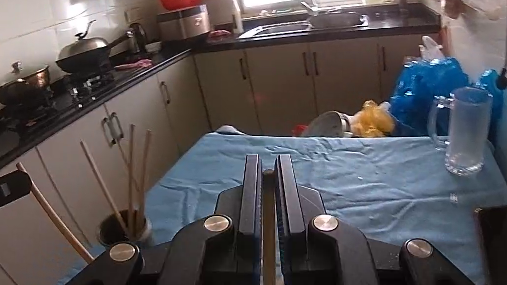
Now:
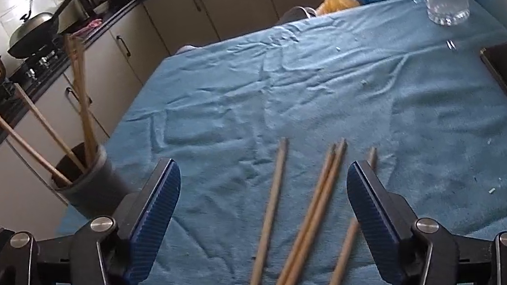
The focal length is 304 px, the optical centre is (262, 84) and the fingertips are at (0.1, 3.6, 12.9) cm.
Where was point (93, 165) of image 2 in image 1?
[138, 233]
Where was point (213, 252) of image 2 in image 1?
out of view
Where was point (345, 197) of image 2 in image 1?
out of view
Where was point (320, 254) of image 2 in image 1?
out of view
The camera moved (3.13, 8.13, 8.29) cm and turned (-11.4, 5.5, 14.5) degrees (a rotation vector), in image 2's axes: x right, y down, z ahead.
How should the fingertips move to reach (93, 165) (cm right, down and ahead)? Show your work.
In image 1: (138, 233)
Lens distortion: too large to triangulate
Depth by eye ≈ 27.4 cm
Right of the camera ≈ -17.7 cm
Down from the camera ≈ 8.5 cm
Offset = (right, down, depth) - fingertips = (-17.7, 8.5, 27.4) - (0.1, 3.6, 12.9) = (-17.8, 4.9, 14.5) cm
Would the fingertips close on that exact spot? no
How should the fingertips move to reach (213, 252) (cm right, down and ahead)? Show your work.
In image 1: out of view, so can't triangulate
Depth by eye ≈ 26.1 cm
Right of the camera ≈ -4.8 cm
Down from the camera ≈ 16.4 cm
Offset = (right, down, depth) - fingertips = (-4.8, 16.4, 26.1) - (0.1, 3.6, 12.9) = (-4.9, 12.8, 13.2) cm
Would the fingertips close on that exact spot? no
